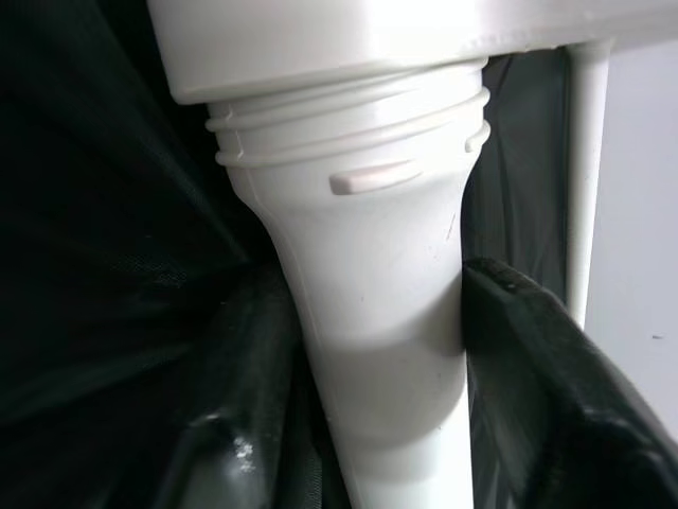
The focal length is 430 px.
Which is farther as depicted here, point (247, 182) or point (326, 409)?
point (326, 409)

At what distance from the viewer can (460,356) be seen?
9.0cm

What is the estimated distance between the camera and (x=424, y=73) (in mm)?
61

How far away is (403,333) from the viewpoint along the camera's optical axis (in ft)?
0.267

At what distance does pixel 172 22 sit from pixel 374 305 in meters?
0.055

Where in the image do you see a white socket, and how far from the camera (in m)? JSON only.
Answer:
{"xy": [318, 42], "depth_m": 0.056}

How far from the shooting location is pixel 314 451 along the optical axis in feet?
0.306

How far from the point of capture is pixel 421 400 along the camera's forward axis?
0.089m

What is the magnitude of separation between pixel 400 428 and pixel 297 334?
0.033 m

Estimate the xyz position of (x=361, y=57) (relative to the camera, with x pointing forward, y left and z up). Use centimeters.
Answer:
(5.6, -0.2, 2.6)

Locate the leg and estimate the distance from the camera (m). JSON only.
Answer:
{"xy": [371, 276], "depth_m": 0.075}

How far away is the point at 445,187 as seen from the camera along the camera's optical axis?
7.0 cm

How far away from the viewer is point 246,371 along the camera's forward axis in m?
0.061

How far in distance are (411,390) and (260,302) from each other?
0.123ft

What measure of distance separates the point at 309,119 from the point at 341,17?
0.045 ft

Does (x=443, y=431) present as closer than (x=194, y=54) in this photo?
No

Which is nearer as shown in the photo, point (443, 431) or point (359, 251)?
point (359, 251)

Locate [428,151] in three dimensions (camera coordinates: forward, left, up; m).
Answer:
(0.065, -0.013, 0.015)

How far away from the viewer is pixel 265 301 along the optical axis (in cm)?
7.3
